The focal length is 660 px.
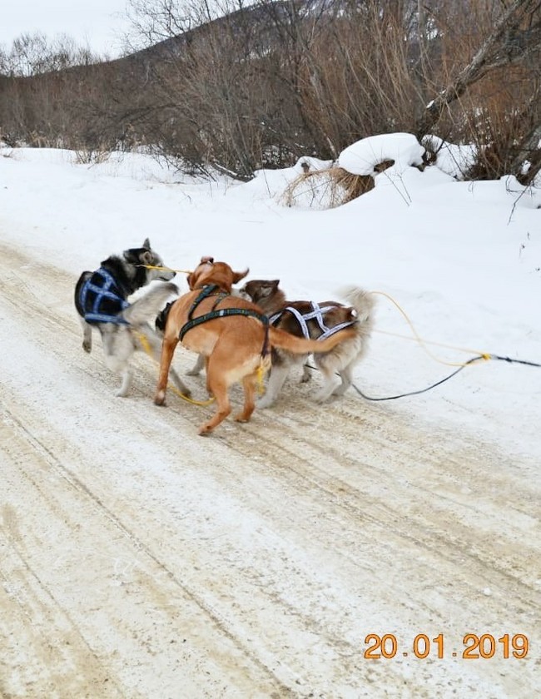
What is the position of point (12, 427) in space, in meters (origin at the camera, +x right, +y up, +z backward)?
(-1.96, -0.59, -4.97)

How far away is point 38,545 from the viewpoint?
3.55 metres

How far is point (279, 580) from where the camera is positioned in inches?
130

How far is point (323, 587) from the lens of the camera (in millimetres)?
3262

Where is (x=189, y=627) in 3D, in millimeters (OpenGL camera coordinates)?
(-372, -1273, -3006)

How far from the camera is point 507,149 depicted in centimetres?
1000

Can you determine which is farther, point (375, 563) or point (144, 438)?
point (144, 438)

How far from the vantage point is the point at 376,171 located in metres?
11.3

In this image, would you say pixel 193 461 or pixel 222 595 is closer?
pixel 222 595

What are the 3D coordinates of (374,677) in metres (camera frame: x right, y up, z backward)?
(0.43, -1.38, -2.75)

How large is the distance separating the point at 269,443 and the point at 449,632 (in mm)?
2102

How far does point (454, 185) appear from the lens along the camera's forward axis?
408 inches

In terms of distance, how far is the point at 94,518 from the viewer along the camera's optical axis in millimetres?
3805

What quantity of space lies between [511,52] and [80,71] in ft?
69.6

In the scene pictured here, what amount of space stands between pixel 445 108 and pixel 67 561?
9879 mm

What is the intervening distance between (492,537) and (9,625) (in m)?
2.54

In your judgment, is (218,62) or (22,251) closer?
(22,251)

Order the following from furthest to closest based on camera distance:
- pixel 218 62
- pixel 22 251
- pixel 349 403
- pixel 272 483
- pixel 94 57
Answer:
pixel 94 57, pixel 218 62, pixel 22 251, pixel 349 403, pixel 272 483

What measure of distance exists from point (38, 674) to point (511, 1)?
10728 millimetres

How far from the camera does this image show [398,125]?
11.9m

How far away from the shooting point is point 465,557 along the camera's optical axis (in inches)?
138

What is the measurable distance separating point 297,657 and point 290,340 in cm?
253

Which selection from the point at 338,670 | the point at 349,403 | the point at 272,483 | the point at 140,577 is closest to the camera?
the point at 338,670
